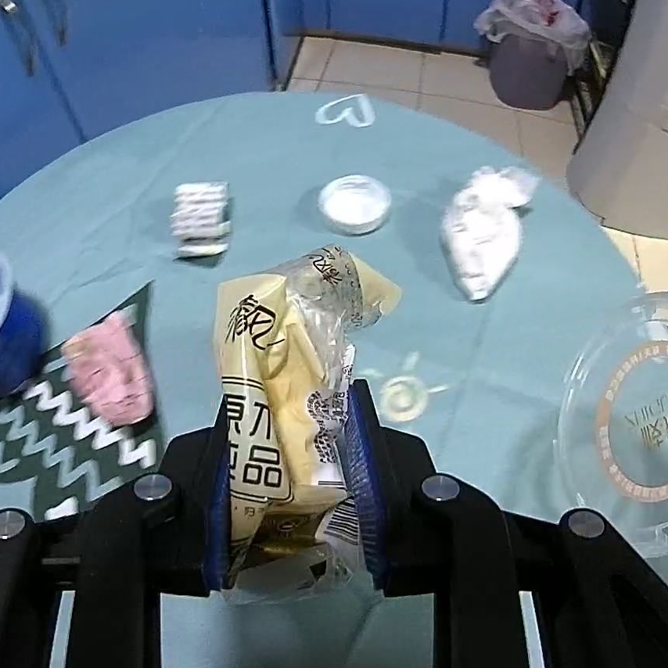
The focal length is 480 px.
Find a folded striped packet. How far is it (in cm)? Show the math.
Location: (202, 219)
Edge pixels: (198, 183), (202, 257)
Size in the image = √((202 - 198)² + (257 - 183)²) = 74 px
Real size ≈ 4.7 cm
Distance from the camera = focal length × real size / size in the image = 480 × 4.7 / 74 = 30.5 cm
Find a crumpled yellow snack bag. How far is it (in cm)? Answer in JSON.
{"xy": [274, 360], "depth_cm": 10.0}
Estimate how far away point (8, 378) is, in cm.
24.2
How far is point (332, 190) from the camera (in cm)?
29.9
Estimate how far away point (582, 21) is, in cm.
103.9
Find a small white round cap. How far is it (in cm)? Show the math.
Location: (355, 202)
Edge pixels: (317, 204), (391, 204)
Size in the image = 391 - 317 = 74 px
Real size ≈ 4.5 cm
Distance from the camera = focal length × real size / size in the image = 480 × 4.5 / 74 = 29.2 cm
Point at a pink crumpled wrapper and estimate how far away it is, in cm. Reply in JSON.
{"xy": [111, 369], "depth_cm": 23.2}
